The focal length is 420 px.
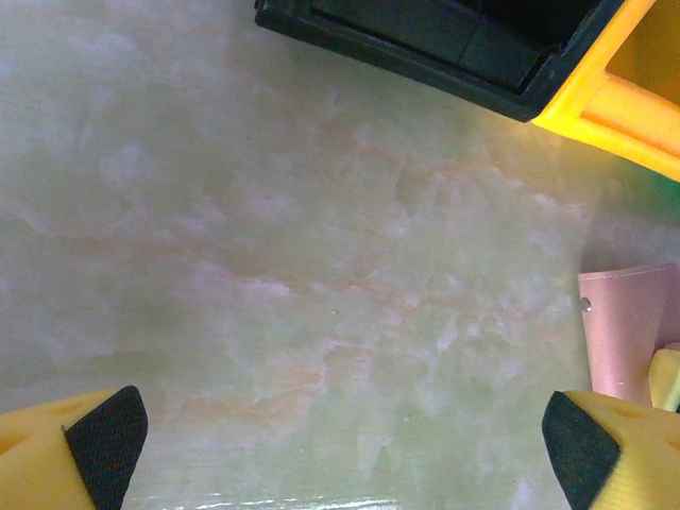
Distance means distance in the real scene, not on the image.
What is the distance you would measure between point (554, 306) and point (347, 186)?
126 millimetres

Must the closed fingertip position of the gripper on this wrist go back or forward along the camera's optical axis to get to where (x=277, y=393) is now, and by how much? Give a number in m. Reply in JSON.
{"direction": "forward", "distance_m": 0.056}

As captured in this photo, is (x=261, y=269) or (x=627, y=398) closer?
(x=261, y=269)

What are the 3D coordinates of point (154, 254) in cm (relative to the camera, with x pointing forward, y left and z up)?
(13.9, 6.2, 0.0)

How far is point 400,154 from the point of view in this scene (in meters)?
0.18

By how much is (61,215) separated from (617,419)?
0.502 feet

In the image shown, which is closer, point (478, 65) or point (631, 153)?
point (478, 65)

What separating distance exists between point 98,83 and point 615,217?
10.31 inches

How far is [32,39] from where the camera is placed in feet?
0.43

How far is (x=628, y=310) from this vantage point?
205mm

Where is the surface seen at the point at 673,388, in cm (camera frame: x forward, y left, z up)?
(18.4, -14.8, -5.9)

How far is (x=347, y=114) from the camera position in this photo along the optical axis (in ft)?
0.57

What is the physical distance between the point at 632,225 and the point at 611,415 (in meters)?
0.21

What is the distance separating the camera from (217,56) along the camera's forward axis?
0.503 ft

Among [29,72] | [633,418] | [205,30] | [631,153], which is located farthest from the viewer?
[631,153]

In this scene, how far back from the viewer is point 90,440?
75mm

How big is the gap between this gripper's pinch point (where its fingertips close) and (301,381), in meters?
0.06

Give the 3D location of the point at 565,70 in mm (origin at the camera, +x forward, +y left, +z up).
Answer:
(161, -88, 72)

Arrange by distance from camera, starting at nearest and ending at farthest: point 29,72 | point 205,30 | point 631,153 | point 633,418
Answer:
point 633,418 → point 29,72 → point 205,30 → point 631,153

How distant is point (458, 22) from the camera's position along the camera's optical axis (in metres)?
0.15

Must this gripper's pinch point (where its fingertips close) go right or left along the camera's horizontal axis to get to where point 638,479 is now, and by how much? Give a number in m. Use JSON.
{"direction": "right", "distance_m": 0.046}

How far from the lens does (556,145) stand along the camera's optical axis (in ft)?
0.73

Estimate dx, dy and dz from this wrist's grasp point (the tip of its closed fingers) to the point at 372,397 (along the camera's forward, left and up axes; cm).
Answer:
(7.0, -1.2, -2.7)

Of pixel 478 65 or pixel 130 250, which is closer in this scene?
pixel 130 250

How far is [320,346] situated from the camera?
0.16 metres

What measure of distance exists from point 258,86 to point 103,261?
0.08 metres

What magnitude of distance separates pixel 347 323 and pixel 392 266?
0.03 metres
